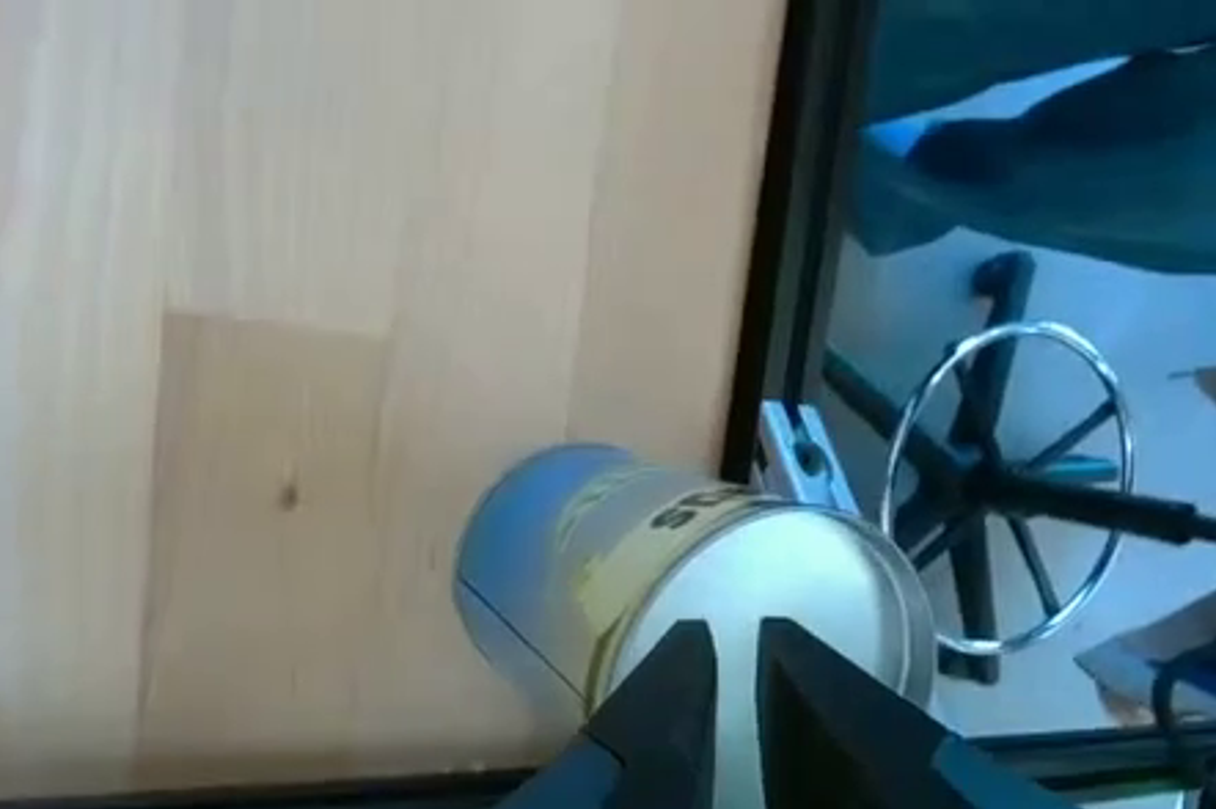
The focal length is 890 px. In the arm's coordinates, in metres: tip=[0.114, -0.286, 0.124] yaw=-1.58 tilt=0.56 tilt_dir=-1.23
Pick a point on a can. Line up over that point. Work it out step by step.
Can: pixel (617, 546)
Where the gripper would land: (418, 507)
Offset right in the picture ≈ 0.014 m
Offset up in the picture ≈ 0.003 m
Picture right, in the arm's axes = (cos(yaw), sin(yaw)) = (cos(-1.58), sin(-1.58)) = (-0.009, -1.000)
Picture up, in the arm's axes = (-sin(yaw), cos(yaw)) = (1.000, -0.009)
Move = offset right × picture right + offset up × picture up = 0.014 × (-0.009, -1.000) + 0.003 × (1.000, -0.009) = (0.003, -0.014) m
Target = tip + move = (0.114, -0.286) + (0.003, -0.014) = (0.117, -0.300) m
Distance to move = √(0.003² + (-0.014)²) = 0.014 m
Already lined up (within 0.02 m)? 0.014 < 0.02, so yes
